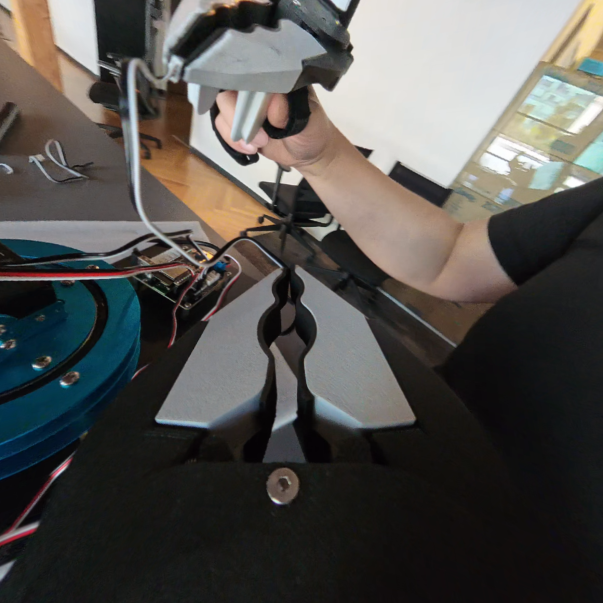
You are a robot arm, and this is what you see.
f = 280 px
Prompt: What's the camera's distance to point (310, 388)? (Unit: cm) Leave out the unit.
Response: 7.3

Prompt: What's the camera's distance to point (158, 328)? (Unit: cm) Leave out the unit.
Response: 22.5

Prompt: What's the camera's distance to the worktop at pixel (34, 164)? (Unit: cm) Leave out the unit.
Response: 33.2

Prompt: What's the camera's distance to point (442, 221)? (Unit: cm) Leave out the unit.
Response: 32.7

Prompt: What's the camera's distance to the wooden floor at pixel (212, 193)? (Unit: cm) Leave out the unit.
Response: 271.1

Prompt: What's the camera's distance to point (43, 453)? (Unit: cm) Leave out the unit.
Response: 11.2

